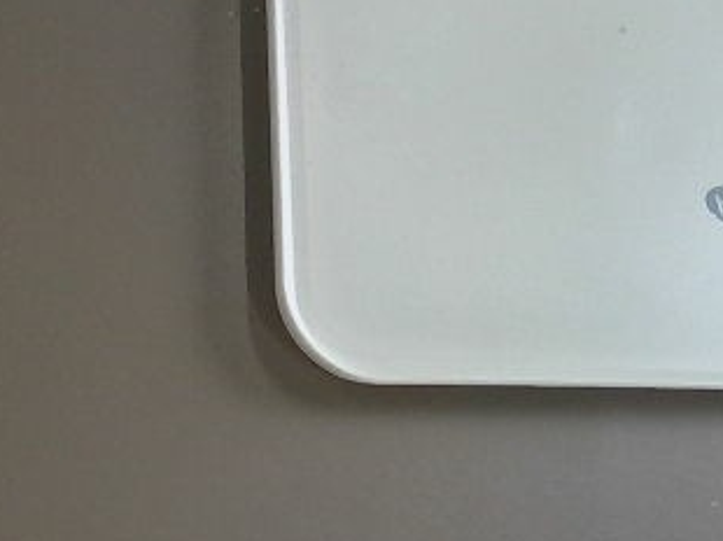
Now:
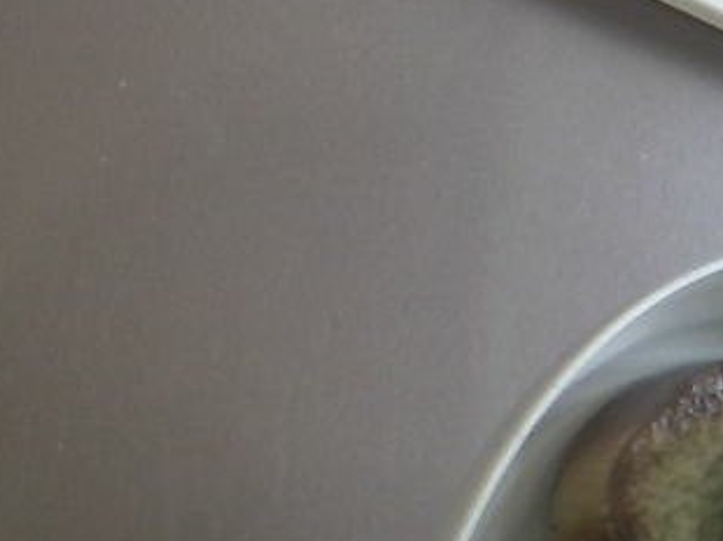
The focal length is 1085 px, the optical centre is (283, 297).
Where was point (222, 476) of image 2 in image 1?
out of view
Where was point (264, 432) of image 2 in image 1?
out of view
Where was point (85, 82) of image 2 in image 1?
out of view
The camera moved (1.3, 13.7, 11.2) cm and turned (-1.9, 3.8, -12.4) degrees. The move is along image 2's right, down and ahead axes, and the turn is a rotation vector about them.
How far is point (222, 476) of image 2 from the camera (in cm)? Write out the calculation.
Match in image 1: out of view, so can't triangulate
Depth by eye ≈ 24.3 cm
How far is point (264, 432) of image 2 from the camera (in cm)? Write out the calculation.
Match in image 1: out of view, so can't triangulate
Depth by eye ≈ 24.9 cm
